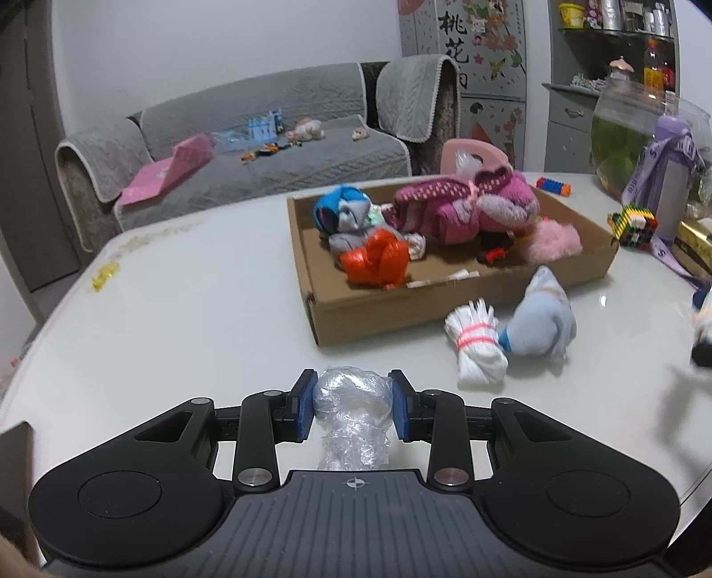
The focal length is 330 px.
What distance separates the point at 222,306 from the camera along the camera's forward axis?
12.32 inches

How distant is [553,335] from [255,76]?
1706 mm

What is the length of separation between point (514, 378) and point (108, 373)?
0.347 metres

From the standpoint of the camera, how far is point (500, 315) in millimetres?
265

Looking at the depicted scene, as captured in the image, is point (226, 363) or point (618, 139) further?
point (618, 139)

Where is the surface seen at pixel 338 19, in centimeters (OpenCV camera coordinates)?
(-7.9, -146.2, 125.3)

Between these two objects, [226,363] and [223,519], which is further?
[226,363]

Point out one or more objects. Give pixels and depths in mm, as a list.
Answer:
- multicoloured block cube (634, 225): 316 mm
- glossy white table (178, 320): 301 mm
- grey covered sofa (267, 151): 1172 mm
- pale blue rolled sock (543, 320): 199 mm
- shallow brown cardboard box (445, 307): 247 mm
- pink elastic (478, 341): 214 mm

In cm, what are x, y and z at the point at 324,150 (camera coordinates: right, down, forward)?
(-10.9, -56.5, 114.0)

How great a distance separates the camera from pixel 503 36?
1021mm

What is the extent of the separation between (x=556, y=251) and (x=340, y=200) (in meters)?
0.216

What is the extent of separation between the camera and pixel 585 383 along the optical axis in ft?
0.664

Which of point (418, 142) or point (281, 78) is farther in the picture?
point (281, 78)

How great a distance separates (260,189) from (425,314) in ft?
3.310

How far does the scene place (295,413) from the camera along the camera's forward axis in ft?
0.348

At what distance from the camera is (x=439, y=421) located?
0.085 meters

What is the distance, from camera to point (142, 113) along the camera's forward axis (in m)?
1.245

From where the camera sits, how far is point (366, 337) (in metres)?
0.263
